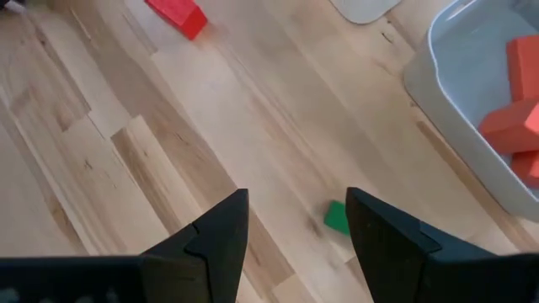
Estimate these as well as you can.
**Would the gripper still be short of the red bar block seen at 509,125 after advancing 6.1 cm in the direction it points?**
Yes

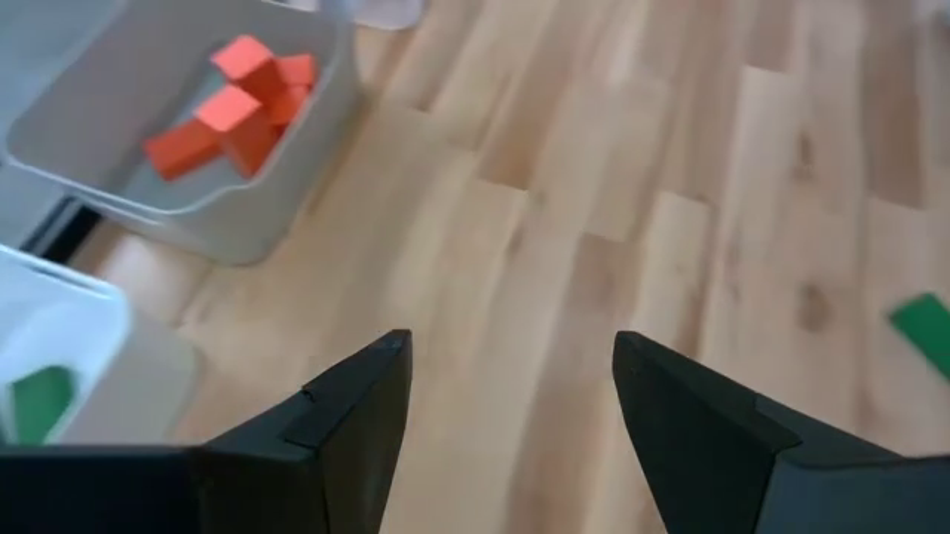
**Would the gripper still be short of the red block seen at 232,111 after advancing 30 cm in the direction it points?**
No

